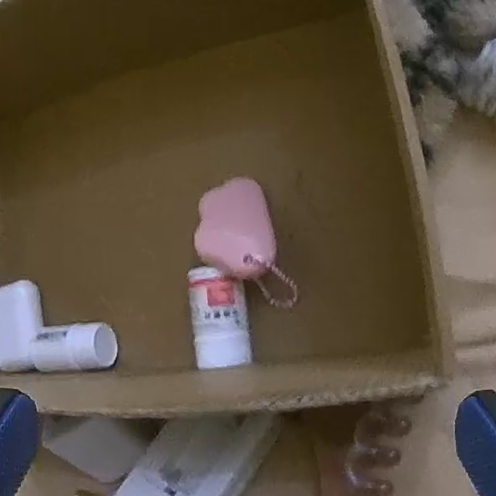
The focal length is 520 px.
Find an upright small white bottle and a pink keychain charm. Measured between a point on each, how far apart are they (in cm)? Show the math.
Upright small white bottle: pixel (220, 317), depth ≈ 23.3 cm
Pink keychain charm: pixel (235, 236), depth ≈ 23.1 cm
Gap across the image ≈ 3.7 cm
Depth gap = 23.3 − 23.1 = 0.2 cm
Distance = √(gap across the image² + depth gap²) = √(3.7² + 0.2²) = 3.7 cm
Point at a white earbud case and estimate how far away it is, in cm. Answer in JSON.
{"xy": [11, 313], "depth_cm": 28.6}
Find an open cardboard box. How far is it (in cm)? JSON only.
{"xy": [411, 140], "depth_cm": 13.8}
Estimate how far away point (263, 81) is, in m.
0.264
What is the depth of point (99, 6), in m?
0.220
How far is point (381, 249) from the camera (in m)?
0.233
